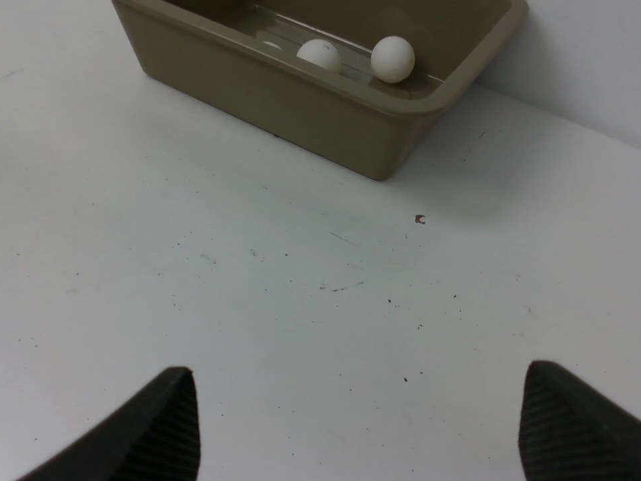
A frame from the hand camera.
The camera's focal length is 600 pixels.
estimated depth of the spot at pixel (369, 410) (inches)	13.0
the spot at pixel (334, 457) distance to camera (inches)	12.2
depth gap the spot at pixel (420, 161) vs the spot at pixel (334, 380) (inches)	5.9
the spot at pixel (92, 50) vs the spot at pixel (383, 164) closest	spot at pixel (383, 164)
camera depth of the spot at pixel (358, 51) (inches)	23.6
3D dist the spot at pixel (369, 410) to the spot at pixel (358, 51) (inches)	15.2
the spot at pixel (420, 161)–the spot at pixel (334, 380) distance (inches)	8.7
